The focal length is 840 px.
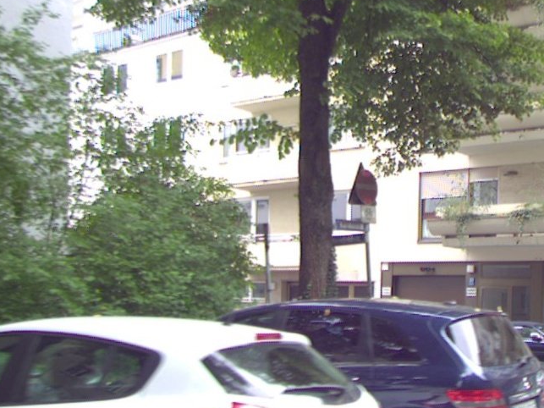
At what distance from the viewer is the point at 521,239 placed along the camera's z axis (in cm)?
2280

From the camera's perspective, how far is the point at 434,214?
26.3 m

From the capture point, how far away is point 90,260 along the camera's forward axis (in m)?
9.99

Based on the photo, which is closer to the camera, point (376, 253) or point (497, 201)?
point (497, 201)

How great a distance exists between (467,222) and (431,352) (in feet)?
60.1

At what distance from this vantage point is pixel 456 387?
5424mm

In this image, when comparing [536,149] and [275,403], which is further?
[536,149]

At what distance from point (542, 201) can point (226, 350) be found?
19979mm

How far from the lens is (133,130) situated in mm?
13156

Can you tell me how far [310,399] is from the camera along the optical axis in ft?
13.3

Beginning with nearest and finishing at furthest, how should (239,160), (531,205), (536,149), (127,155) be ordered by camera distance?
1. (127,155)
2. (531,205)
3. (536,149)
4. (239,160)

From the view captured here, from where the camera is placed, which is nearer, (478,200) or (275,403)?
(275,403)

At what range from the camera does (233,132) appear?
15.4m

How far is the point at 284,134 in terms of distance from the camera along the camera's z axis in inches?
587

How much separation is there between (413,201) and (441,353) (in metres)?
21.3

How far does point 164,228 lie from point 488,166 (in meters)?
15.8

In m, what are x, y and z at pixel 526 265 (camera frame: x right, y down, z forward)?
(8.39, 1.93, 27.20)

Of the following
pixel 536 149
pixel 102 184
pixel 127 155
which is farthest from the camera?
pixel 536 149

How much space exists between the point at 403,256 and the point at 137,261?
57.7ft

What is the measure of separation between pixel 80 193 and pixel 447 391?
26.2 ft

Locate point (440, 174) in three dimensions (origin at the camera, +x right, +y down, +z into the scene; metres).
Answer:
(5.30, -0.86, 26.37)

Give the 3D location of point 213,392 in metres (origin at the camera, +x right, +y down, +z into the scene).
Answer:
(-0.28, 0.87, 3.98)

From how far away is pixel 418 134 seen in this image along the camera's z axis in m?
15.1
